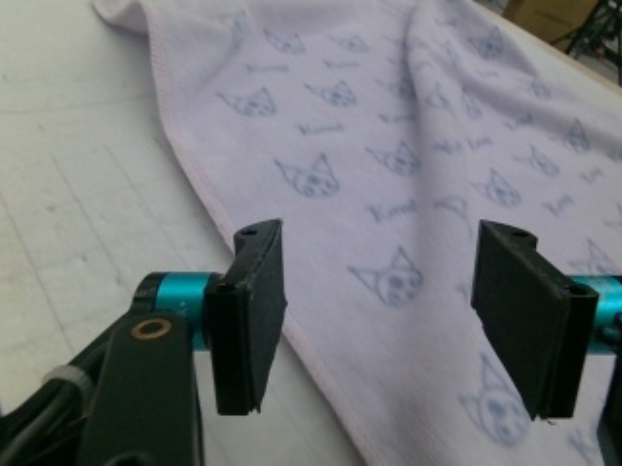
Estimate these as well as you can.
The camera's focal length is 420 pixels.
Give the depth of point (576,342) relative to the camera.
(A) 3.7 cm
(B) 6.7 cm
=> (B) 6.7 cm
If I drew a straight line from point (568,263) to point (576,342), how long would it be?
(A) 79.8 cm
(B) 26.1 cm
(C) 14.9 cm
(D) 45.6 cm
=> (C) 14.9 cm
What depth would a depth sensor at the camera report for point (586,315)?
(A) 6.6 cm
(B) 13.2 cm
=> (A) 6.6 cm
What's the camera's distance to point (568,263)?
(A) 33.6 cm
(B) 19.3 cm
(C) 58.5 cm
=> (B) 19.3 cm
